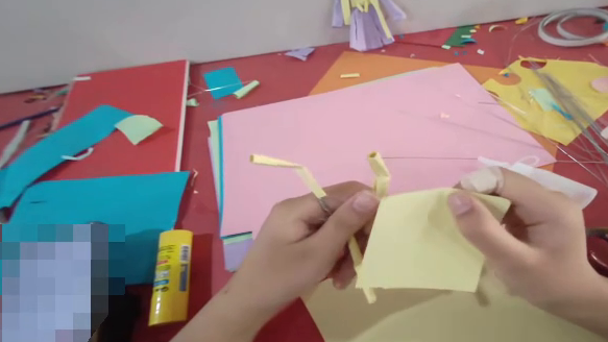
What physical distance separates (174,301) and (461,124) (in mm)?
336

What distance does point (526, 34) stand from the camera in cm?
38.1

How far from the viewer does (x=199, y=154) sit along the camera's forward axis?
1.356 feet

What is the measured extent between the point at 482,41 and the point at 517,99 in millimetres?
146

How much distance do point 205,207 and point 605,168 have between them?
391 millimetres

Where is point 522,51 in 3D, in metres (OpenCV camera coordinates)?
(0.272, -0.201, 0.365)

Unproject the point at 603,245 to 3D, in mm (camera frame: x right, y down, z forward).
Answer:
(228, 76, 201)

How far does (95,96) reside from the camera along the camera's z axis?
513 mm

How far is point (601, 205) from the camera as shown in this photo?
228 millimetres

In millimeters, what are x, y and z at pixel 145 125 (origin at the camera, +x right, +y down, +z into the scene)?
(-178, -70, 452)

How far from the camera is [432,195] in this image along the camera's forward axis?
165mm

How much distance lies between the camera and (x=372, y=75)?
41.1 centimetres

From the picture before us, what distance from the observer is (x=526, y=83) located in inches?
13.02

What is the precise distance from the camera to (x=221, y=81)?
492 mm

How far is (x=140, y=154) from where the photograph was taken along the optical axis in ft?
1.409
